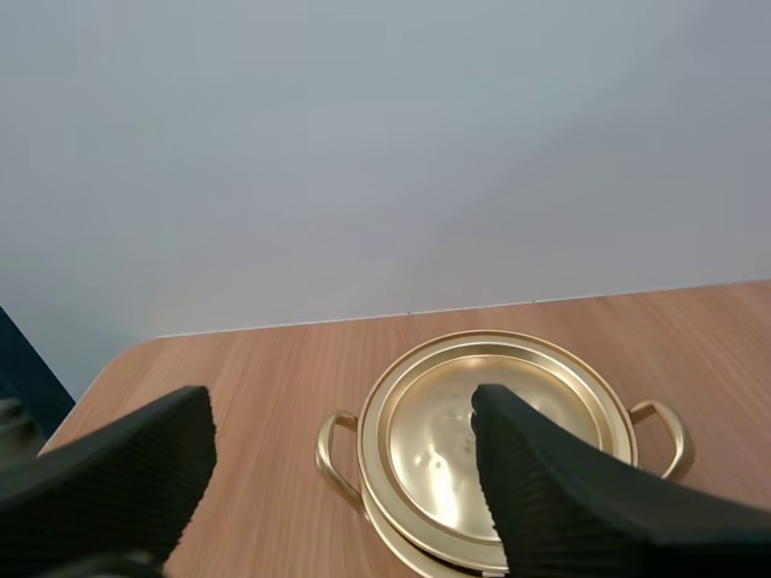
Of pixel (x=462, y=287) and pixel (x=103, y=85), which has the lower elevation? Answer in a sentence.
The one that's lower is pixel (x=462, y=287).
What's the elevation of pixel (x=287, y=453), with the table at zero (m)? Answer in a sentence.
Measured up from the table, pixel (x=287, y=453) is at 0.000 metres.
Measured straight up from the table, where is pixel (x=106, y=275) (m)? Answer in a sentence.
Relative to the table, the height of pixel (x=106, y=275) is 0.093 metres.
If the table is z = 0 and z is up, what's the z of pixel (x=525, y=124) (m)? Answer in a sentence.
Pixel (x=525, y=124) is 0.196 metres above the table.
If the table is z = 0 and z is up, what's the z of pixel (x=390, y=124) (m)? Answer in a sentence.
Relative to the table, the height of pixel (x=390, y=124) is 0.211 metres.
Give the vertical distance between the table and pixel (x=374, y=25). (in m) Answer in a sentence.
Pixel (x=374, y=25) is 0.290 metres above the table.
